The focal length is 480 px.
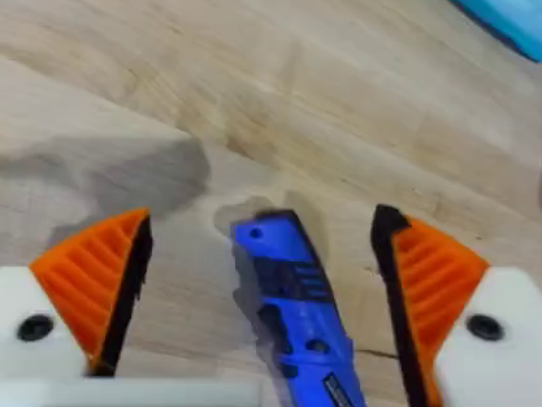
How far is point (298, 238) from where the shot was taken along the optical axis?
280 mm

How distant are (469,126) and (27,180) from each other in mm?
336

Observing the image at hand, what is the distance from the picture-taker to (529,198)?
436 mm

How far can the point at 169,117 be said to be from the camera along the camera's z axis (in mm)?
293

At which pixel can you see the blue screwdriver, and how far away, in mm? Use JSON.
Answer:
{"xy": [299, 327], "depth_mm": 258}

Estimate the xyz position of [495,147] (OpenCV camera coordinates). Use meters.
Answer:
(0.192, -0.048, 0.415)

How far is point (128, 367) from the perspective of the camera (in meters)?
0.287

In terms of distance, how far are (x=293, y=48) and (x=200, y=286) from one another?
0.173m

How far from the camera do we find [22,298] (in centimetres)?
12.1

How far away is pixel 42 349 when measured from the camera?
10.7 centimetres

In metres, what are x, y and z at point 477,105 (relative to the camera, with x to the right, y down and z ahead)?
(0.172, -0.082, 0.405)

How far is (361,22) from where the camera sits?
13.87 inches

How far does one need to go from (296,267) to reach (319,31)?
0.564 ft

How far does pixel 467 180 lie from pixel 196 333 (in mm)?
254

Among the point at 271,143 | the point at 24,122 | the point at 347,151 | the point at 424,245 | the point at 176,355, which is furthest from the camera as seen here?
the point at 347,151

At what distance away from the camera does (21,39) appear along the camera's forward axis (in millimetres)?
256

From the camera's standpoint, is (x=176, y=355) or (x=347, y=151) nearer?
(x=176, y=355)

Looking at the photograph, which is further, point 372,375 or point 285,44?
point 372,375
